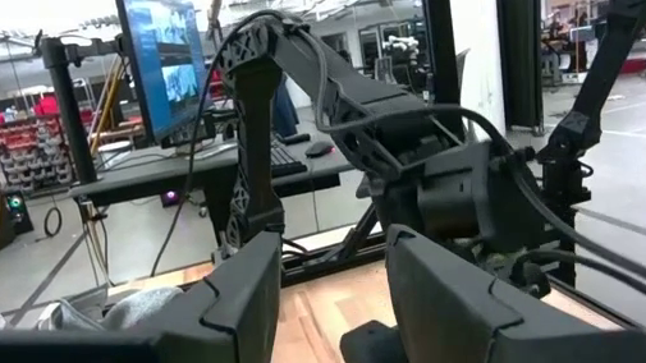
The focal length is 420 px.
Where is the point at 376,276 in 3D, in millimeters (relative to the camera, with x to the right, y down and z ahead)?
(85, 152, 674)

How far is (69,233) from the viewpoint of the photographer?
376.0cm

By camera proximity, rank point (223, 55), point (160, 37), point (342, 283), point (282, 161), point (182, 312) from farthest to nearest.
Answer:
point (282, 161)
point (160, 37)
point (342, 283)
point (223, 55)
point (182, 312)

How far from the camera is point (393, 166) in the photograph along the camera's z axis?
0.320 meters

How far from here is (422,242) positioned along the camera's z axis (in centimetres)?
9.6

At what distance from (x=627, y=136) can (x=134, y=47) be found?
4.435m

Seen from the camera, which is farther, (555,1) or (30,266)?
(555,1)

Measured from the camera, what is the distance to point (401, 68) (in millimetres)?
4999

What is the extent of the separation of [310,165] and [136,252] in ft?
8.208

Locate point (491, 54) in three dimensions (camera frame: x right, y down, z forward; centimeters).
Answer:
(158.1, -119.9, 394.8)

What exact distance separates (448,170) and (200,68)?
1.277 m

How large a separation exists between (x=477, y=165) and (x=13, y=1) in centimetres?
517.0

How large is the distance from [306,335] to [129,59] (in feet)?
2.274

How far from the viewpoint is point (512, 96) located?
4172 mm

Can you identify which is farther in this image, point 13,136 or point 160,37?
point 13,136

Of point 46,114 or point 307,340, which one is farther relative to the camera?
point 46,114

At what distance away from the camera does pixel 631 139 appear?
3797 millimetres

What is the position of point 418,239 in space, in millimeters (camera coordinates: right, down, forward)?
(22, 13, 98)

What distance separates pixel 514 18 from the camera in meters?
3.905

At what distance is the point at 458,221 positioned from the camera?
11.63 inches

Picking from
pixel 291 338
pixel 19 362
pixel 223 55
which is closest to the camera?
pixel 19 362

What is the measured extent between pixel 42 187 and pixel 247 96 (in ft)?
17.216

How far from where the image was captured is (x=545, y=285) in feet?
1.222
